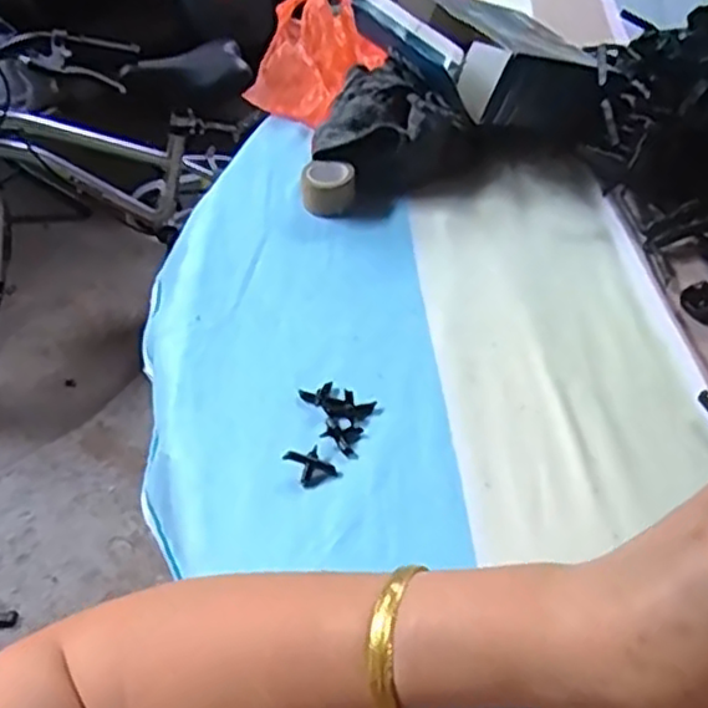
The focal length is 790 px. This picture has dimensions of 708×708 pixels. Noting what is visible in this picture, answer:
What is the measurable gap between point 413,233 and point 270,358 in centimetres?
15.2

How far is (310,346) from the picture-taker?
46.8 cm

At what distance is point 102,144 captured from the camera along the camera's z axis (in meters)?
1.536

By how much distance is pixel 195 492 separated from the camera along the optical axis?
39.7 centimetres

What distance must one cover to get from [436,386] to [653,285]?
6.40 inches

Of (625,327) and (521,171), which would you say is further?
(521,171)

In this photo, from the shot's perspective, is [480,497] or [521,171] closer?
[480,497]

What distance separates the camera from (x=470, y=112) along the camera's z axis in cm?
56.4

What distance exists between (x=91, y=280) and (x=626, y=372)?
1.767m

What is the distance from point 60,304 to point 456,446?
1.713 metres

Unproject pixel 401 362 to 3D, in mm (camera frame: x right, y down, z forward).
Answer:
(27, 5, 457)

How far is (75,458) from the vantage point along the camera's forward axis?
153.2cm

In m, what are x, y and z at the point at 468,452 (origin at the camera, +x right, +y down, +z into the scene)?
(0.059, 0.051, 0.404)

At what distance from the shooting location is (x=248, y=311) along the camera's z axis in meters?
0.494

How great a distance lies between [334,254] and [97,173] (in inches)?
46.31

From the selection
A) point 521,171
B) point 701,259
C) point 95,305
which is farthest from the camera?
point 95,305

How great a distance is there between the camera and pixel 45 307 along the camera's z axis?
191.9 cm

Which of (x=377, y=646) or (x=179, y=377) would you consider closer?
(x=377, y=646)

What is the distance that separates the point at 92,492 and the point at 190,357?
1169 millimetres

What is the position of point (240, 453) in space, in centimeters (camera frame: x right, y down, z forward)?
(-5.9, 5.2, 41.0)

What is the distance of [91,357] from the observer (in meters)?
1.712

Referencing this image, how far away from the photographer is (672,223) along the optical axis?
1.701ft

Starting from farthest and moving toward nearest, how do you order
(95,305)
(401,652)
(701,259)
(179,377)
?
(95,305)
(701,259)
(179,377)
(401,652)
